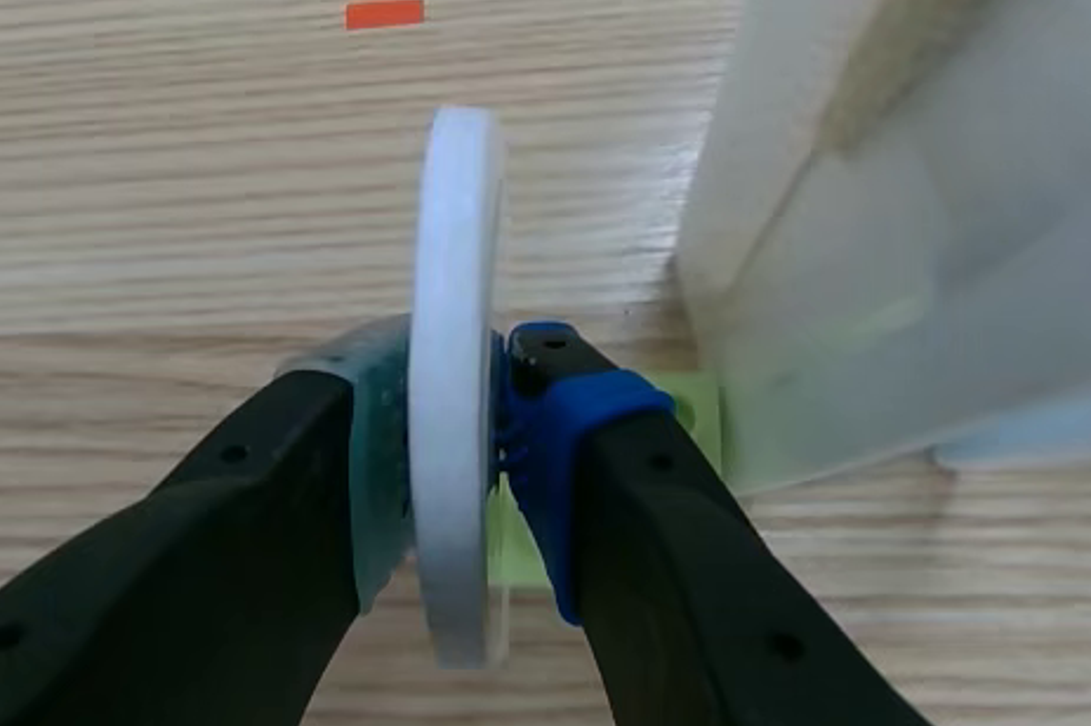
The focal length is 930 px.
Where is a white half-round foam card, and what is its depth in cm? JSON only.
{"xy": [448, 390], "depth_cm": 8.4}
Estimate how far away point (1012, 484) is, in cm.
16.1
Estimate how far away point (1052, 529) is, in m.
0.16
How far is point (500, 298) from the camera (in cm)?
17.1
